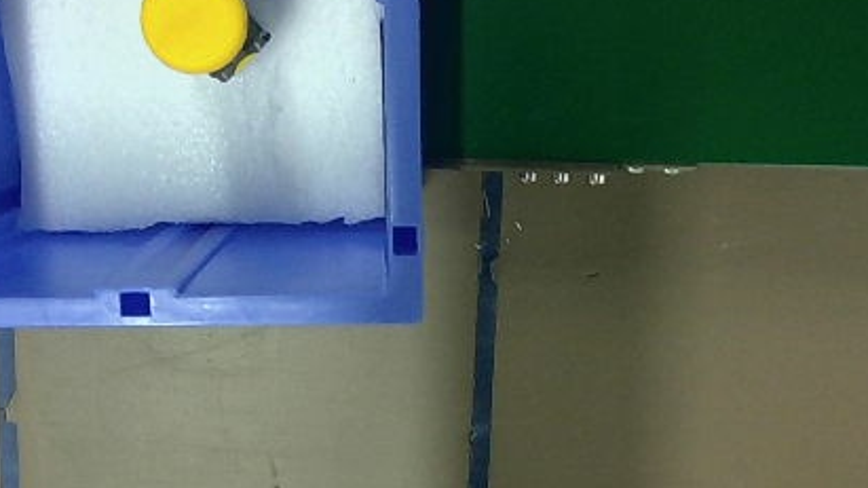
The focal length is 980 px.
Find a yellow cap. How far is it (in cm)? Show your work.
Pixel: (195, 15)
Edge pixels: (142, 20), (248, 20)
Size in the image = 248 − 142 = 106 px
Actual size ≈ 3.8 cm
Depth = focal length × actual size ÷ size in the image = 980 × 3.8 ÷ 106 = 35.1 cm
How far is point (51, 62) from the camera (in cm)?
43.6
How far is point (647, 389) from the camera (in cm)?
49.3
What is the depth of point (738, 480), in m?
0.50
